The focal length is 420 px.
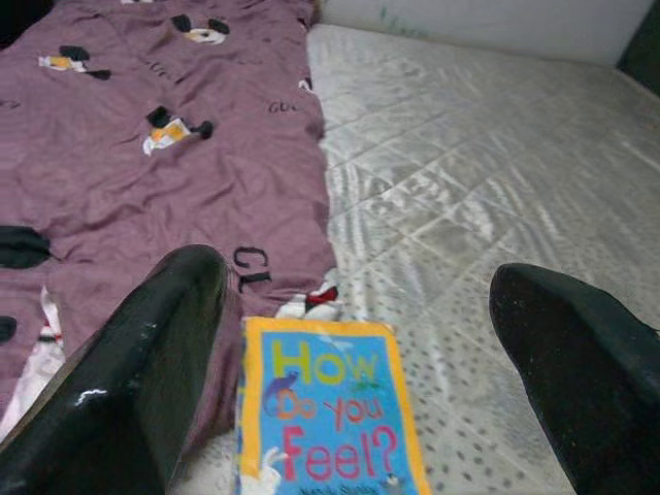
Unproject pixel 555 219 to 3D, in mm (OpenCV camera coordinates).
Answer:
(378, -49, 712)

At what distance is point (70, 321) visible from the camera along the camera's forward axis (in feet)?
1.102

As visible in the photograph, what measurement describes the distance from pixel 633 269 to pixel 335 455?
55.9 cm

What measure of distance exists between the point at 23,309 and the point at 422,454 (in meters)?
0.403

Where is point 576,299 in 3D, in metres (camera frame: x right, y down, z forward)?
(0.043, 0.009, 0.074)

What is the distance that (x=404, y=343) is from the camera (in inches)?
18.79

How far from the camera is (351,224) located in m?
0.615

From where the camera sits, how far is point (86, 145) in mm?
630

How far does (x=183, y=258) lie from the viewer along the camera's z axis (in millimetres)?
88

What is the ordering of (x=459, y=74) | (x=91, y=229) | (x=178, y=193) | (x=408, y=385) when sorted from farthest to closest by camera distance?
(x=459, y=74) > (x=178, y=193) > (x=91, y=229) > (x=408, y=385)

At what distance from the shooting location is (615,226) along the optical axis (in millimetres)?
730

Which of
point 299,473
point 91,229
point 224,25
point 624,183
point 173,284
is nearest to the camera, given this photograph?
point 173,284

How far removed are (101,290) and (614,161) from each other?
1.021m

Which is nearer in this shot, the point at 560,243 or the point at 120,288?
the point at 120,288

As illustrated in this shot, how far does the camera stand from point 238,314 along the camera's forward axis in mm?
429

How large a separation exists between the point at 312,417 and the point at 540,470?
0.223 metres

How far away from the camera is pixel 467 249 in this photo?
0.616 m

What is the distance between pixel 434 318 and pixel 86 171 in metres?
0.509

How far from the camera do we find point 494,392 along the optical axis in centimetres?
44.9

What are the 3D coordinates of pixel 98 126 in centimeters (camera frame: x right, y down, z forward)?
(-37.6, -19.5, 67.3)

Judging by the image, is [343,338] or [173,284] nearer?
[173,284]

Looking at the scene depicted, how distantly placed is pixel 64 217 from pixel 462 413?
20.17 inches
